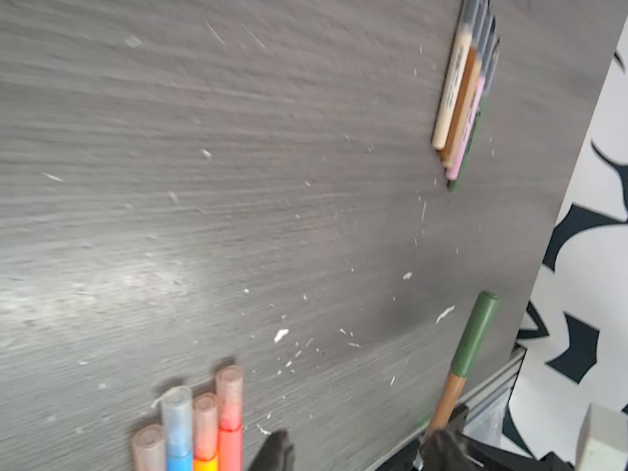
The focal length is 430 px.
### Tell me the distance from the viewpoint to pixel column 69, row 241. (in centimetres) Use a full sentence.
In this image, the depth of pixel column 69, row 241 is roughly 18.3 centimeters.

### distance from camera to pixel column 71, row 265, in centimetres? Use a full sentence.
Along the camera's viewing axis, pixel column 71, row 265 is 18.7 centimeters out.

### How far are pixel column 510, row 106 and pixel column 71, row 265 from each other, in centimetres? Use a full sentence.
The direct distance between pixel column 510, row 106 and pixel column 71, row 265 works out to 38.2 centimeters.

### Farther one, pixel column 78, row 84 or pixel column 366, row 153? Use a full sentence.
Comparing how far pixel column 78, row 84 and pixel column 366, row 153 are from the camera, the farther is pixel column 366, row 153.

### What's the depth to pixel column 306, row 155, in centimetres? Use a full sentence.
Along the camera's viewing axis, pixel column 306, row 155 is 24.8 centimeters out.

